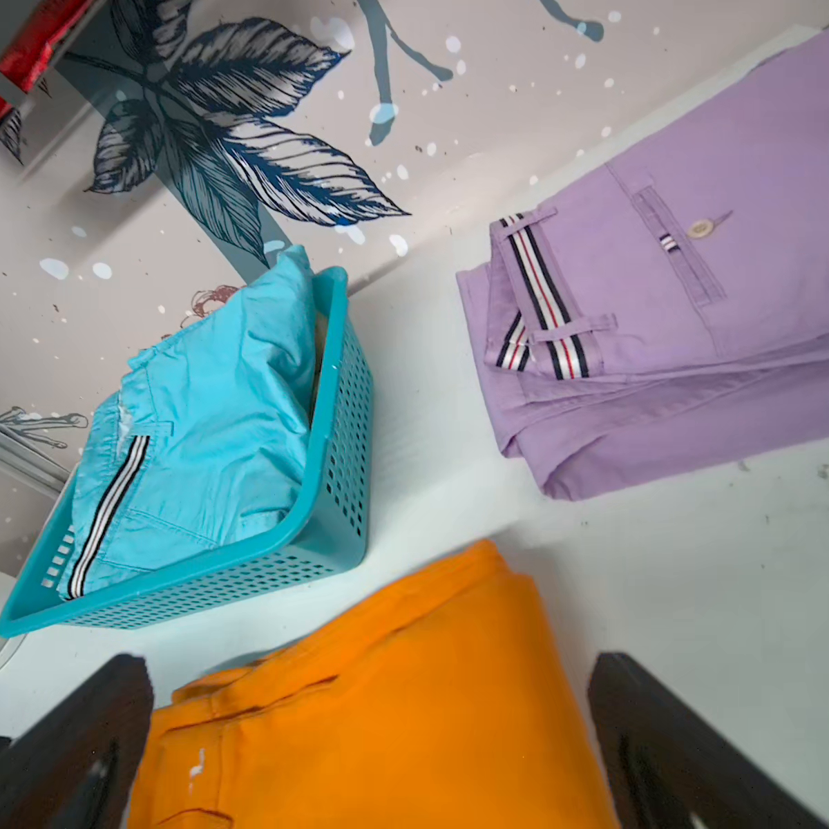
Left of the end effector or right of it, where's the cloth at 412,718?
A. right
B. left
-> A
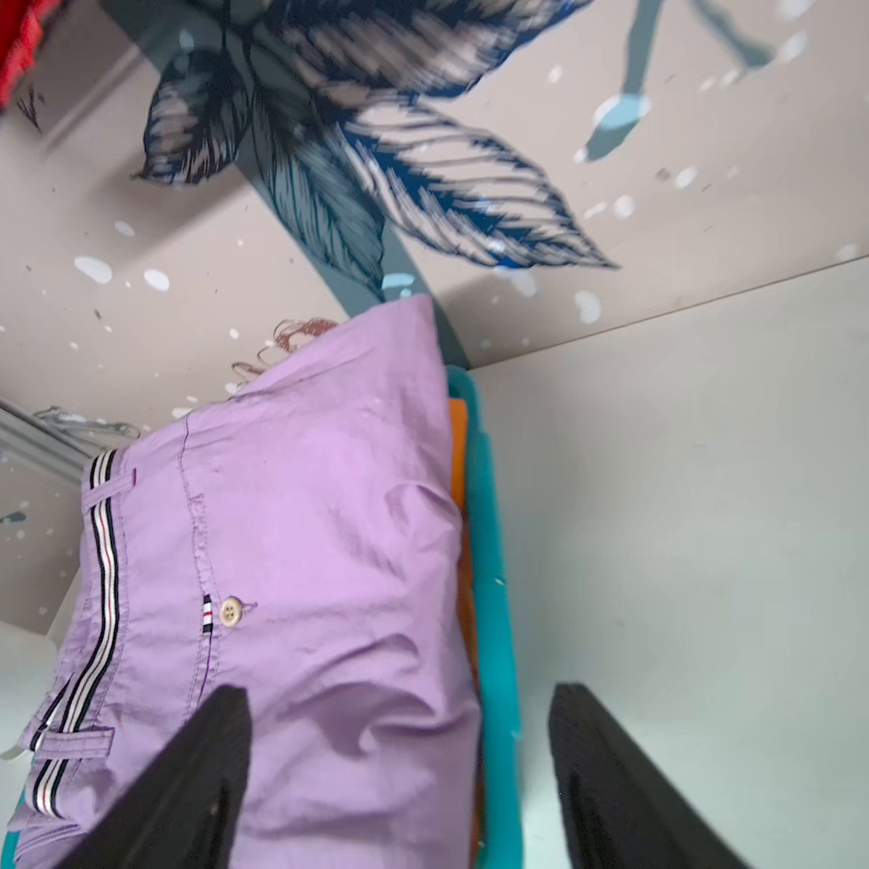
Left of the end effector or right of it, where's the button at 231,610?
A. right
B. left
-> B
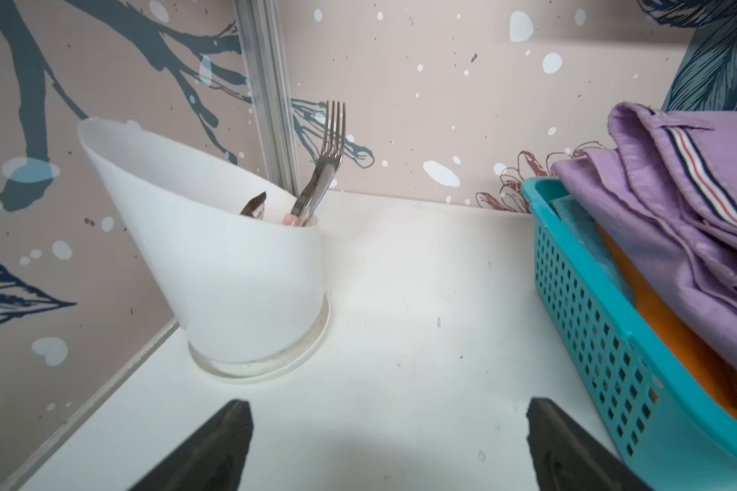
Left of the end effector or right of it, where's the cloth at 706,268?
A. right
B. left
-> A
